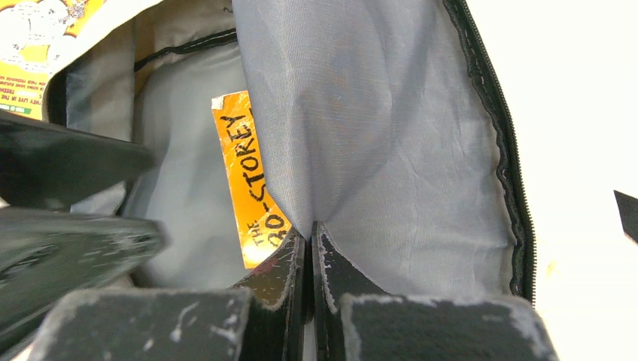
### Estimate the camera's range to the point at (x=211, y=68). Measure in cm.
28.3 centimetres.

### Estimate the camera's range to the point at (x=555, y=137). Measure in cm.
24.2 centimetres.

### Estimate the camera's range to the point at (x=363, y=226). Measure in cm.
22.1 centimetres.

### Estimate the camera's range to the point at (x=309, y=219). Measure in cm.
13.6 centimetres.

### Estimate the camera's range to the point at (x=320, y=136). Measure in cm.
16.9 centimetres.

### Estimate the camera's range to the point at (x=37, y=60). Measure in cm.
30.6 centimetres.

